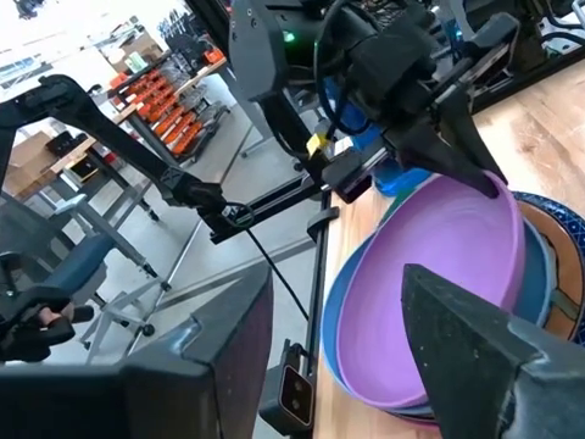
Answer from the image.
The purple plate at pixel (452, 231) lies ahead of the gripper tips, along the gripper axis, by 21.9 cm.
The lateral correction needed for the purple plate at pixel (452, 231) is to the right.
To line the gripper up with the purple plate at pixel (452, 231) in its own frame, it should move 11.8 cm right and 7.5 cm down.
